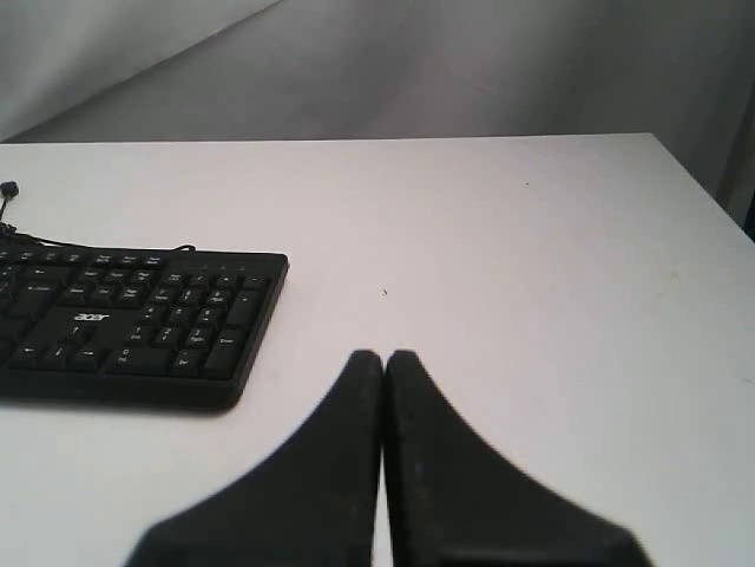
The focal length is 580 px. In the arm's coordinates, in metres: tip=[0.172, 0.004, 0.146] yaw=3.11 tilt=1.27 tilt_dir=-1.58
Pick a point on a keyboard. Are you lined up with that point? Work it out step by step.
Keyboard: at (136, 318)
Where the gripper would land, going straight down: below the image
Gap right in the image: about -0.162 m
Gap up in the image: about 0.203 m
Image right, in the arm's axes = (cos(yaw), sin(yaw)) = (cos(3.11), sin(3.11)) = (-1.000, 0.032)
Image up, in the arm's axes = (-sin(yaw), cos(yaw)) = (-0.032, -1.000)
Move = gap right * image right + gap up * image up = -0.162 * (-1.000, 0.032) + 0.203 * (-0.032, -1.000) = (0.156, -0.208) m
New position = tip + move = (0.172, 0.004) + (0.156, -0.208) = (0.328, -0.204) m
Length of the move = sqrt(0.156^2 + (-0.208)^2) = 0.260 m
Lined up (within 0.02 m)? 0.260 >= 0.02, so no
